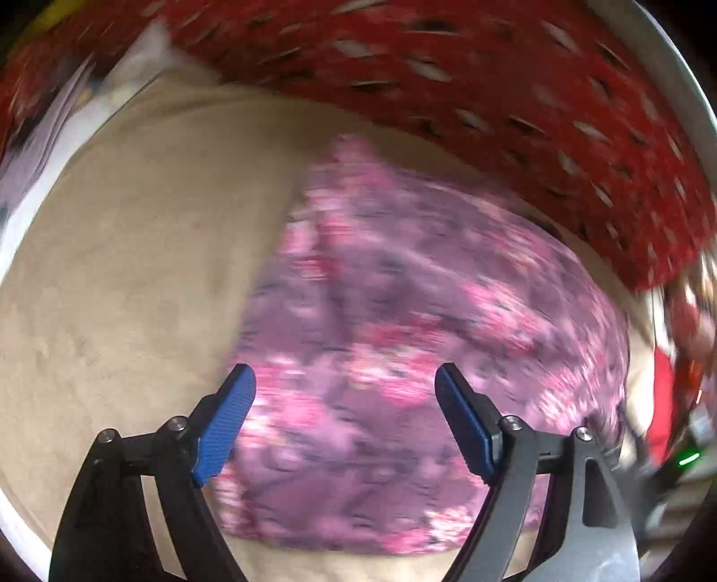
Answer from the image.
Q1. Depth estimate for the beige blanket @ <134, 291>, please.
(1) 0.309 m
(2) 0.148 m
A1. 2

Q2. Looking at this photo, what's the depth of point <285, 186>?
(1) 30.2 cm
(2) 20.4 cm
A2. 2

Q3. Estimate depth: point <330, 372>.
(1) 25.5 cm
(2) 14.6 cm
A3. 2

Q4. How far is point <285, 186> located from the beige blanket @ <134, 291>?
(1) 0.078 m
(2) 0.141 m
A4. 2

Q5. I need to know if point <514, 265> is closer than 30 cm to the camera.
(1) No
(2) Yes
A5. 2

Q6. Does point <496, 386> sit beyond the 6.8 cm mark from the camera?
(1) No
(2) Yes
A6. 2

